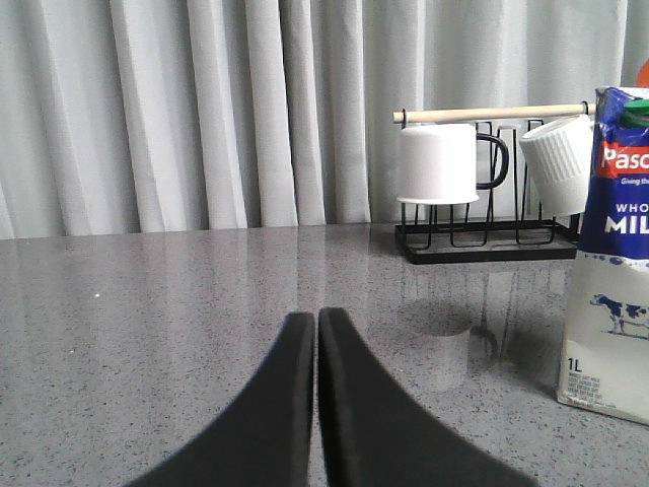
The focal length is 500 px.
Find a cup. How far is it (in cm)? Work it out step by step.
Pixel: (436, 171)
Endpoints: (452, 124), (452, 203)
Size in the image = 203 - 124 = 79 px
Physical size ~ 8.7 cm
Distance from the camera = focal length * physical size / size in the image = 500 * 8.7 / 79 = 55.1 cm
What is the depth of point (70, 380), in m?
0.374
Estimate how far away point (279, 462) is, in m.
0.062
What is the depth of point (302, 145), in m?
0.748
